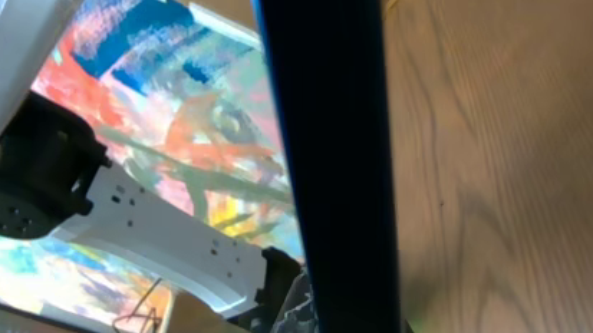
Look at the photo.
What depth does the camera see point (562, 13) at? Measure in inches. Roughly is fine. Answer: 17 inches or so.
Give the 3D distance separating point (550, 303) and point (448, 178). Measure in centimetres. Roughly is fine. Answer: Straight line: 19 centimetres.
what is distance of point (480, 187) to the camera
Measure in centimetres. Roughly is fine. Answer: Approximately 47 centimetres.
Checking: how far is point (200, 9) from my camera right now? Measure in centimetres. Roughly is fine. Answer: I'd say 89 centimetres.
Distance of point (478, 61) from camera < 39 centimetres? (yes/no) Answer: No.
